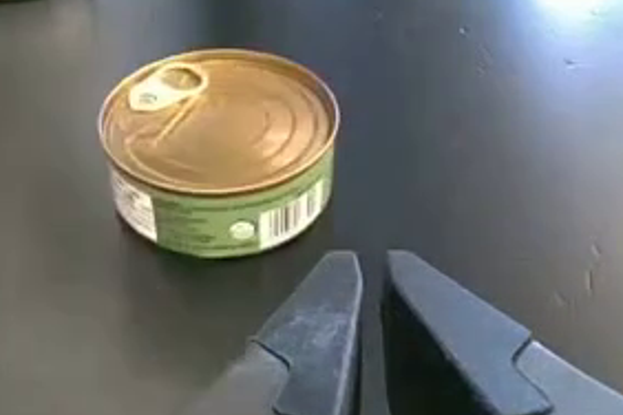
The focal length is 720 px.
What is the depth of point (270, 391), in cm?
6.4
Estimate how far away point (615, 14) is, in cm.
40.1
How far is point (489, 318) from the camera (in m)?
0.081
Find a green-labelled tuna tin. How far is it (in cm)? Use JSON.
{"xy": [217, 122], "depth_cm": 24.8}
